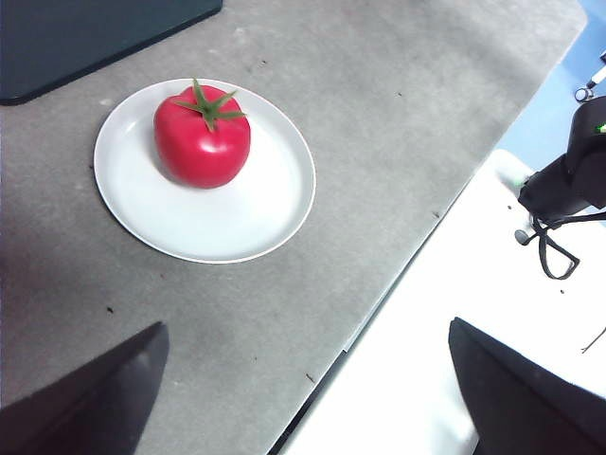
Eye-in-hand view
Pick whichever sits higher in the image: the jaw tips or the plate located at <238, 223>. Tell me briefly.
The plate located at <238, 223> is higher in the image.
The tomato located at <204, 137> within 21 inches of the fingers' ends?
yes
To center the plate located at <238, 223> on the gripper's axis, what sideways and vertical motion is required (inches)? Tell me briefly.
Shift 2.5 inches left and 2.2 inches down.
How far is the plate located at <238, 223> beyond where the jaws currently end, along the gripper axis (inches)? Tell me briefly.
That'd be 9.8 inches.
